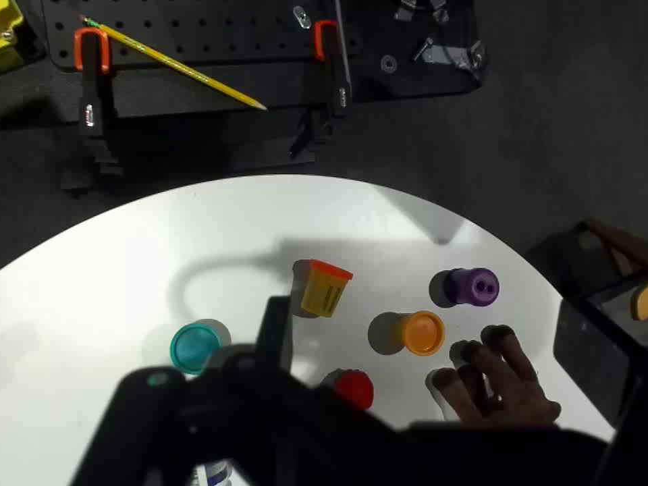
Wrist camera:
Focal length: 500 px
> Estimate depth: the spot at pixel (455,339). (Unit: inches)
About 24.6 inches.
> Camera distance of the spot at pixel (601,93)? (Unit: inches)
About 59.5 inches.
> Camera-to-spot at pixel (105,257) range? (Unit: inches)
About 20.8 inches.
